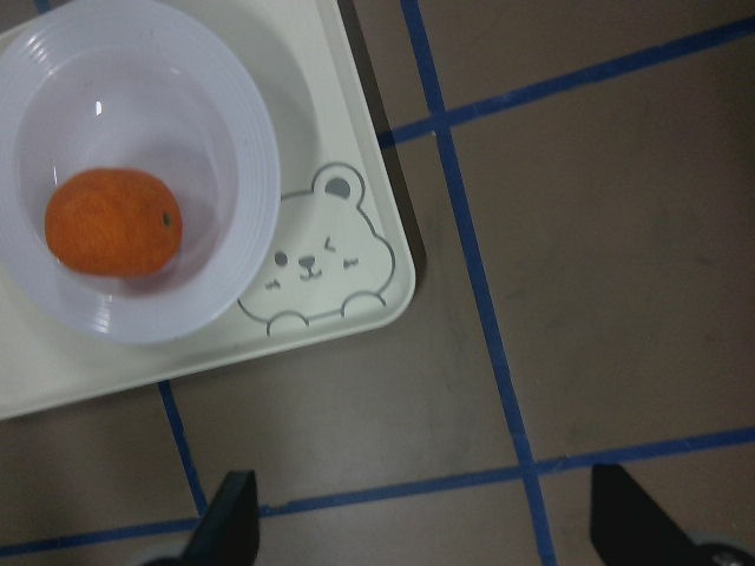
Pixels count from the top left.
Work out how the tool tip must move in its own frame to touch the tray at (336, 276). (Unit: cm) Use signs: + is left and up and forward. [4.1, 3.9, 21.2]
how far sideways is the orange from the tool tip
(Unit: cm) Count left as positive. 16.4
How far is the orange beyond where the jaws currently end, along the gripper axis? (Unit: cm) 16.1
